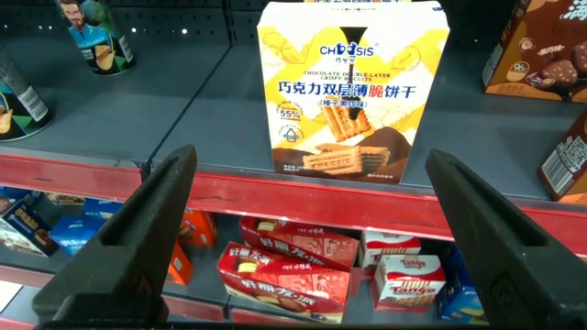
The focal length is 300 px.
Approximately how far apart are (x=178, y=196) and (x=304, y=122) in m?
0.137

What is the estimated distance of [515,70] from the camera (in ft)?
1.065

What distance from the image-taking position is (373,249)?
1.697 feet

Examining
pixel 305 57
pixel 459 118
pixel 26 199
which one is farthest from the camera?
pixel 26 199

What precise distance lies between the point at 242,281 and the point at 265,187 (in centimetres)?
33.0

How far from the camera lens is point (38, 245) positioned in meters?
0.659

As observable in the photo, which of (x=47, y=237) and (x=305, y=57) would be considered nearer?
(x=305, y=57)

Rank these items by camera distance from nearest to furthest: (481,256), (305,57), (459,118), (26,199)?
(481,256)
(305,57)
(459,118)
(26,199)

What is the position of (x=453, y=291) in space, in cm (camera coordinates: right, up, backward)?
(26.9, -21.4, -49.6)

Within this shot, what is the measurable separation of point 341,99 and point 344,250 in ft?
1.277

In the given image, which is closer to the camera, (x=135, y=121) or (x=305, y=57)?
(x=305, y=57)

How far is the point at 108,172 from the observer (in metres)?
0.308

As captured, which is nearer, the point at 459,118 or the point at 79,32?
the point at 459,118

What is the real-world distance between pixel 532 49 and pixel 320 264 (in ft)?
1.397

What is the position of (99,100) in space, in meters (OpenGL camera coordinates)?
(-0.254, 0.083, -0.393)

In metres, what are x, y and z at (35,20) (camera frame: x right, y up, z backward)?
(-0.468, 0.260, -0.545)

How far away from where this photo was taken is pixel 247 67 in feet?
1.406

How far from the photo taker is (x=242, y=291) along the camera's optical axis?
1.862 feet

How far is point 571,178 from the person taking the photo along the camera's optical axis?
0.227 metres

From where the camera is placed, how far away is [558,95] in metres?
0.334

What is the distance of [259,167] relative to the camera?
0.286 metres

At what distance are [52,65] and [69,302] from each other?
571 mm

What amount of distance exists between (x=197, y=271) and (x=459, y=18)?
2.126 ft
